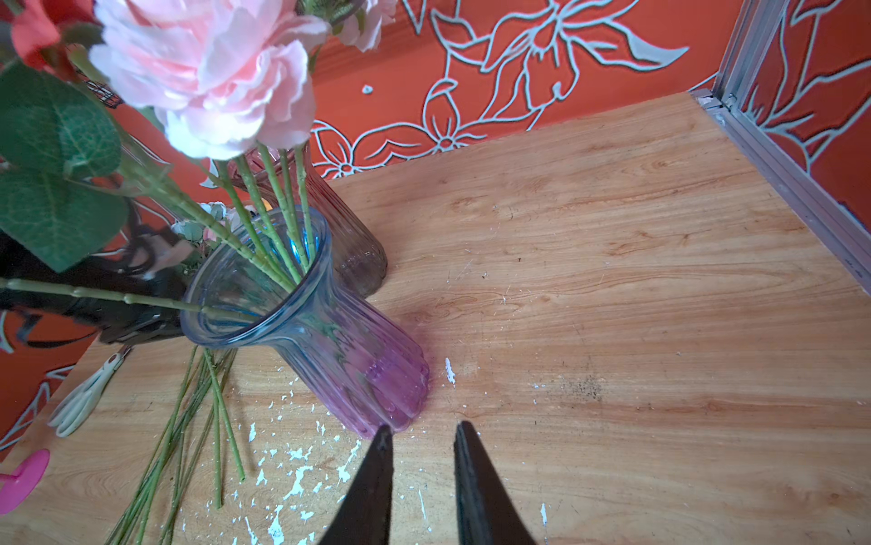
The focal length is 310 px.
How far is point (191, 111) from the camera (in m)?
0.101
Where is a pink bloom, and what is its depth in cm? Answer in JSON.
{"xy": [210, 61], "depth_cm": 9.3}
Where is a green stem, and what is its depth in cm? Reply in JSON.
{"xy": [261, 210], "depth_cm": 19.4}
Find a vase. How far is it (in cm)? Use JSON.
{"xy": [355, 358], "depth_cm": 23.8}
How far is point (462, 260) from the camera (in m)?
0.428
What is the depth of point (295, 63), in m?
0.109
